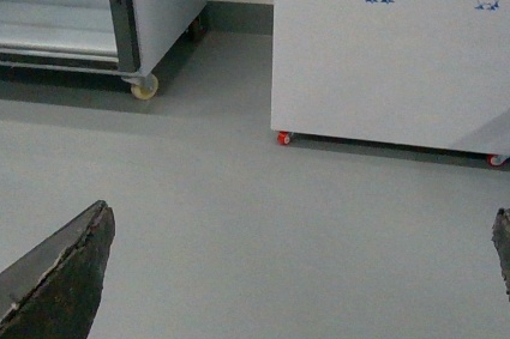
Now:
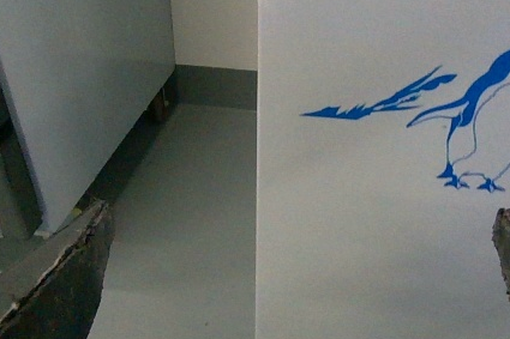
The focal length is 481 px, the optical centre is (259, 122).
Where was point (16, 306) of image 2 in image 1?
on the gripper
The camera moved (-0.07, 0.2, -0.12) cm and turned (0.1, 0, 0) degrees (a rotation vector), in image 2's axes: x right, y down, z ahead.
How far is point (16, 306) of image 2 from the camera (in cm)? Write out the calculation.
Same point in image 1: it moves with the camera, so can't triangulate
Depth ≈ 6.8 cm
